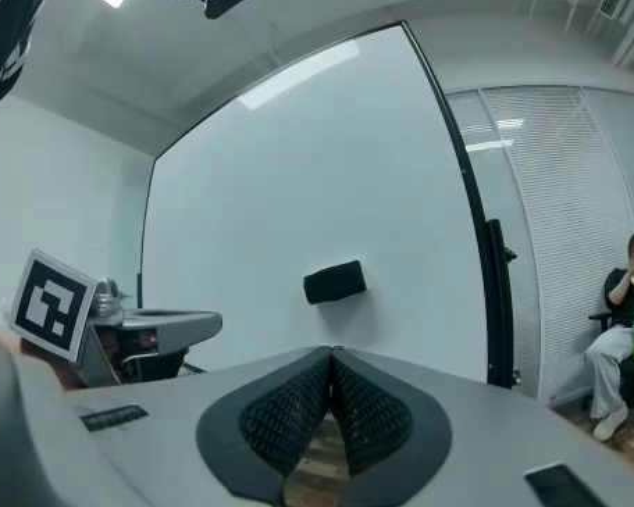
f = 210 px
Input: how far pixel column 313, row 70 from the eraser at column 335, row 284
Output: Estimated: 55.5 centimeters.
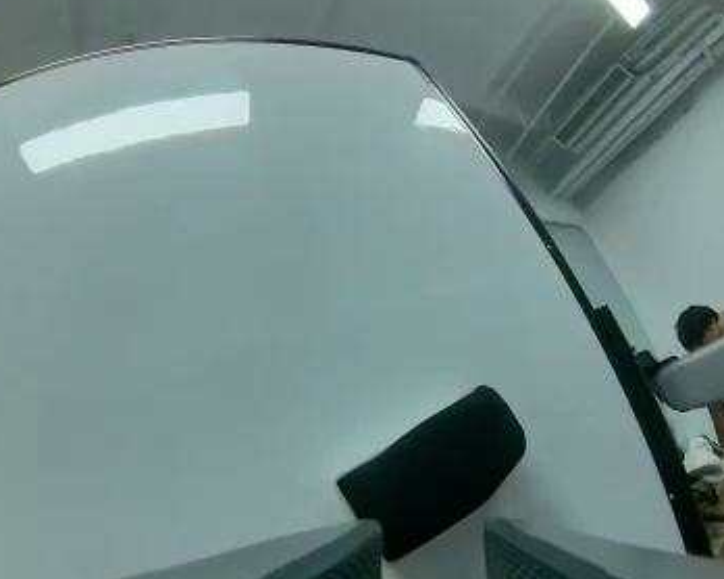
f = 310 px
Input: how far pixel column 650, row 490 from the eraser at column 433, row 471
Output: Estimated: 25.8 centimeters.
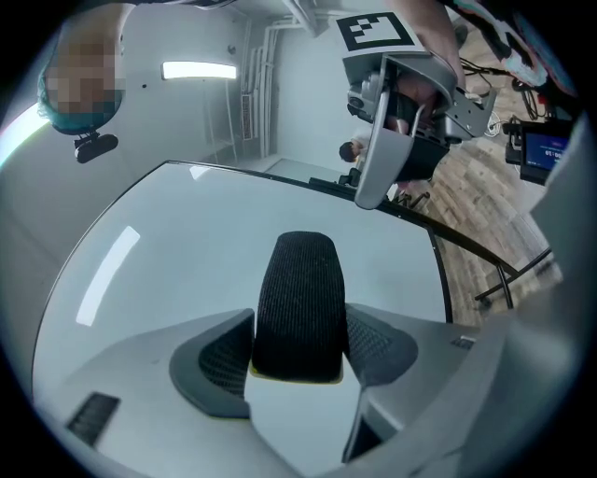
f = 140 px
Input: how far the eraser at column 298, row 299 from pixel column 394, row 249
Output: Estimated: 21.7 centimeters.
